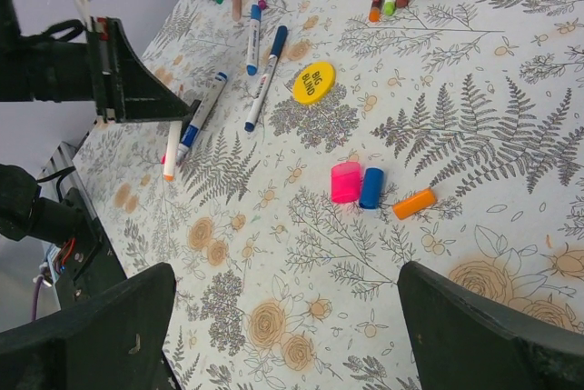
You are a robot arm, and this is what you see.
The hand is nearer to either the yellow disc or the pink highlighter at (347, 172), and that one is the pink highlighter.
